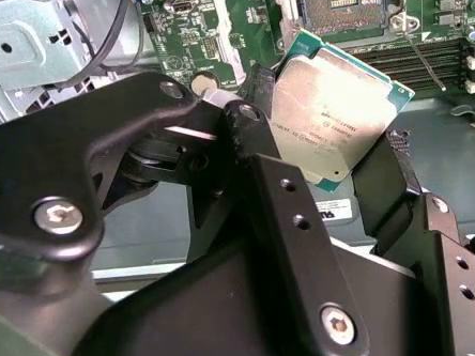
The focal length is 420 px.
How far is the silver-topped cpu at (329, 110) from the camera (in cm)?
15.2
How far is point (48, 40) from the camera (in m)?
0.23
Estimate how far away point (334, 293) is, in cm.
6.8
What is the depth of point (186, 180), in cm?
10.8
